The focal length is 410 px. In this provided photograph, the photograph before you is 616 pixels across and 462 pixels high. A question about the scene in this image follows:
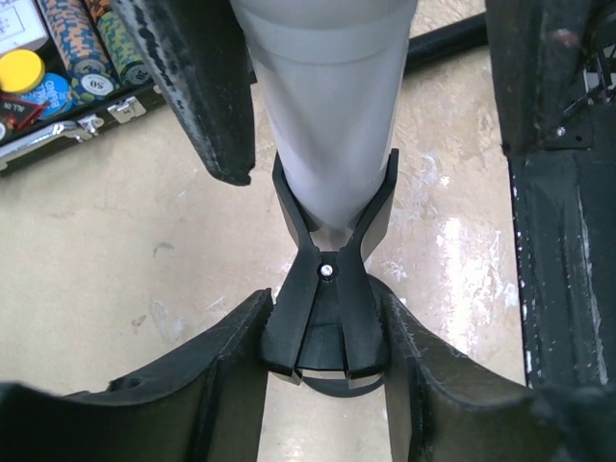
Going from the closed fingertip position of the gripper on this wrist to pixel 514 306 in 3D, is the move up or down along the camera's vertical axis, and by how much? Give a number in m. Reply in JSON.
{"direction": "down", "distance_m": 0.043}

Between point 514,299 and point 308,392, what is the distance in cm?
20.3

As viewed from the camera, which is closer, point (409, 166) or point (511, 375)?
point (511, 375)

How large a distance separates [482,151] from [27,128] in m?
0.43

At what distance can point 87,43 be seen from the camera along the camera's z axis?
0.43 meters

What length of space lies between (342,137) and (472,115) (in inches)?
14.68

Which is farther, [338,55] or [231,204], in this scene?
[231,204]

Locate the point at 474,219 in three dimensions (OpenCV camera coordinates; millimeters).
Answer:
(160, -11, 385)

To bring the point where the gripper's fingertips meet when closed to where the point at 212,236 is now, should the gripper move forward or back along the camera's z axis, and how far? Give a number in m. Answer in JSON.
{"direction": "forward", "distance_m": 0.256}

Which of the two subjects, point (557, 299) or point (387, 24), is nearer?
point (387, 24)

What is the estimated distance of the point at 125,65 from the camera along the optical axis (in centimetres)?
41.4

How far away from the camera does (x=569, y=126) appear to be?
1.283ft

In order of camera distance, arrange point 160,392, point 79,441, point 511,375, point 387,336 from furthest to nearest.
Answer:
point 511,375 → point 387,336 → point 160,392 → point 79,441

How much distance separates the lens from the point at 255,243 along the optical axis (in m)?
0.40

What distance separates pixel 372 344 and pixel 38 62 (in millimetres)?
497

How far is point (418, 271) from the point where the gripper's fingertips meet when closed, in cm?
24.8

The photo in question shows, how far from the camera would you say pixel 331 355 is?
0.380ft

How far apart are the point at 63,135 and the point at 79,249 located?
106mm

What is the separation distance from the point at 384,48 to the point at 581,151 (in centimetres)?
40.6

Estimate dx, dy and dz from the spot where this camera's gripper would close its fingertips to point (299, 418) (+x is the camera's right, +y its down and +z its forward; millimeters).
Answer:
(-13, 132, 201)

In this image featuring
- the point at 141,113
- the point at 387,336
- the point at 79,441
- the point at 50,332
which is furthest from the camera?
the point at 141,113

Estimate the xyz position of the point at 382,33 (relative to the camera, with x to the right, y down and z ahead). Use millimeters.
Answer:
(13, -35, 72)

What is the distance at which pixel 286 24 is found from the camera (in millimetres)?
69

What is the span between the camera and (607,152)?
15.06 inches

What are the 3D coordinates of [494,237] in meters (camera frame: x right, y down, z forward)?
(0.178, 0.006, 0.379)

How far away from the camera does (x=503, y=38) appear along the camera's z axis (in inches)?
2.42

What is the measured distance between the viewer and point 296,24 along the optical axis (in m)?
0.07
